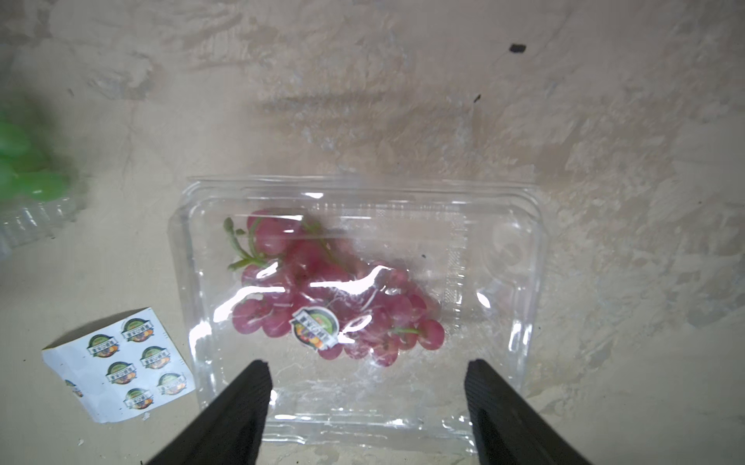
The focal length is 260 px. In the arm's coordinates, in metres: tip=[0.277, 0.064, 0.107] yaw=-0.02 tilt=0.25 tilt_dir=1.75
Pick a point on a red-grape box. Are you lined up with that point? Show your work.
Red-grape box: at (503, 281)
Spot straight below the gripper: (376, 278)
Gap right in the image ≈ 0.091 m
Gap up in the image ≈ -0.003 m
Image right, in the arm's axes = (cos(yaw), sin(yaw)) = (cos(-0.02), sin(-0.02)) = (1.000, -0.020)
Image up, in the arm's axes = (-sin(yaw), cos(yaw)) = (0.020, 1.000)
Move = gap right · image right + gap up · image up = 0.091 · (1.000, -0.020) + (-0.003) · (0.020, 1.000) = (0.091, -0.005) m
New position = tip + move = (0.277, 0.064) + (0.091, -0.005) = (0.368, 0.059) m
Distance to move = √(0.091² + (-0.005)²) = 0.091 m
Lined up (within 0.02 m)? 0.091 ≥ 0.02, so no
